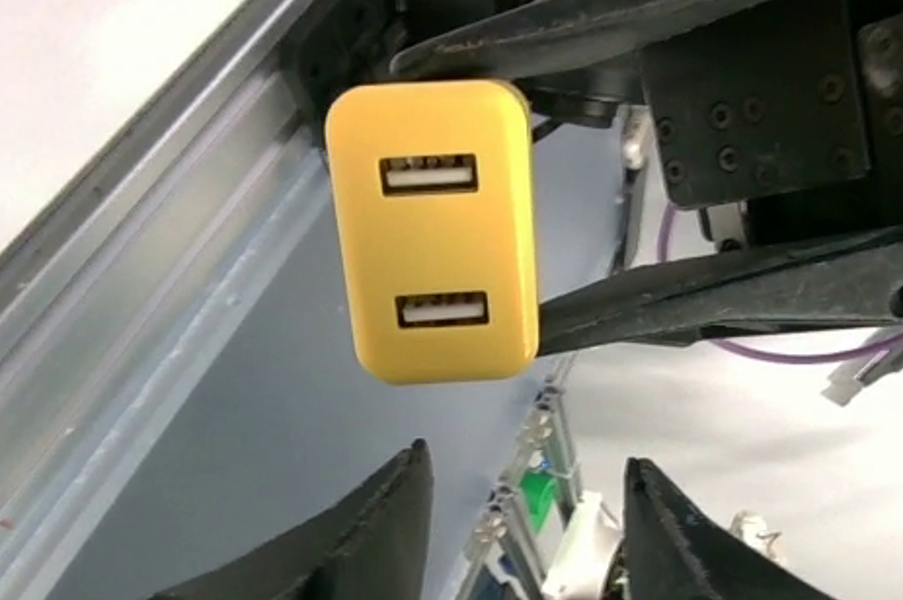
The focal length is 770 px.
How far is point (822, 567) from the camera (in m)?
1.611
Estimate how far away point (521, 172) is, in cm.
10.2
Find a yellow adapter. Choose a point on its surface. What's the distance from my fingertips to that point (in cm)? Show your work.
Where the fingertips would meet: pixel (528, 469), depth: about 14.9 cm
Yellow adapter: pixel (430, 158), depth: about 10.1 cm
Ahead = object depth - fingertip depth = 10.1 - 14.9 = -4.8 cm
Right of the fingertips: about -1.1 cm
Down from the fingertips: about -4.7 cm
Distance = sqrt(ahead^2 + right^2 + down^2) = sqrt((-4.8)^2 + (-1.1)^2 + (-4.7)^2) = 6.8 cm
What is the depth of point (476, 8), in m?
0.354
